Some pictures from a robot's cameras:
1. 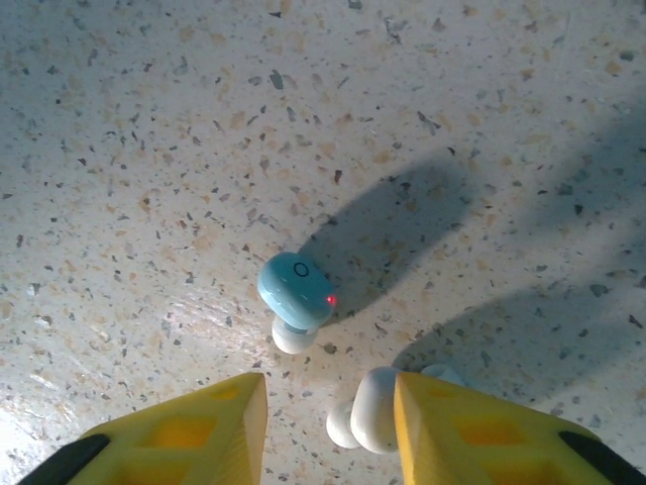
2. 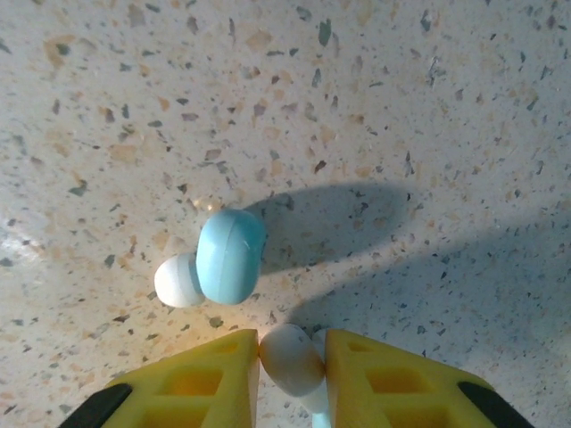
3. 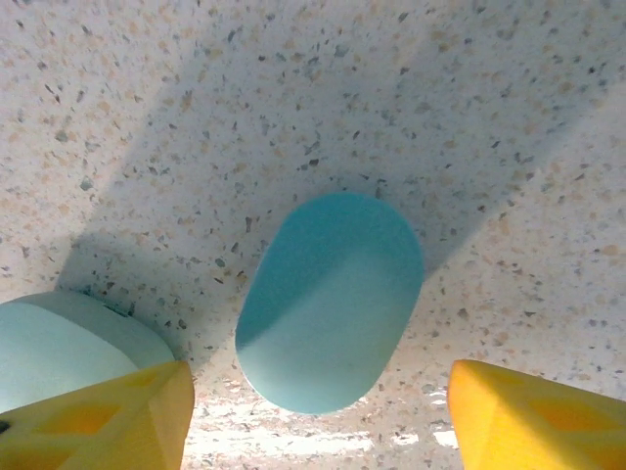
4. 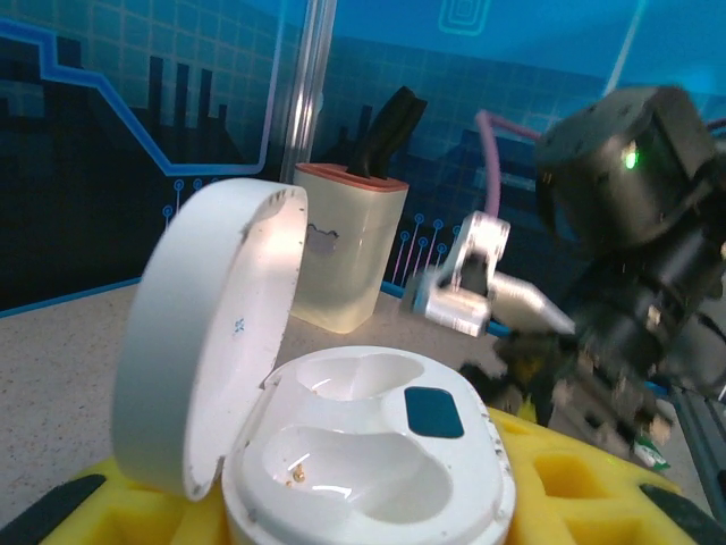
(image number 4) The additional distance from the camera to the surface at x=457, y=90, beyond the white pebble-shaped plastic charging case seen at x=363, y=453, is 0.663 m.
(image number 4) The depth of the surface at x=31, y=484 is 0.299 m.
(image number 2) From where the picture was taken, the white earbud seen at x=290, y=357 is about 0.087 m away.
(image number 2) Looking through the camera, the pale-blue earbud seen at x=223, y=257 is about 0.071 m away.
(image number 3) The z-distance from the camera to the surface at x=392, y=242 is 0.095 m.
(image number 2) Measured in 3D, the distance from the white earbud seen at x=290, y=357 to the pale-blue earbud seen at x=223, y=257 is 0.034 m.
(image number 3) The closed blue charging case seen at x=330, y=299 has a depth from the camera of 0.093 m.
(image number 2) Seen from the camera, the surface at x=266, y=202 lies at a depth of 0.084 m.
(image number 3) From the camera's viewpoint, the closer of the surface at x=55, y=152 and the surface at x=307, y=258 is the surface at x=307, y=258.
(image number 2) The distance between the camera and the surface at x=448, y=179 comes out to 0.100 m.
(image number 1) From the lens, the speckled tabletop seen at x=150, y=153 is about 0.112 m away.
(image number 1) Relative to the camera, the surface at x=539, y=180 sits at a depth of 0.096 m.
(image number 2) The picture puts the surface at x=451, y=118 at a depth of 0.094 m.
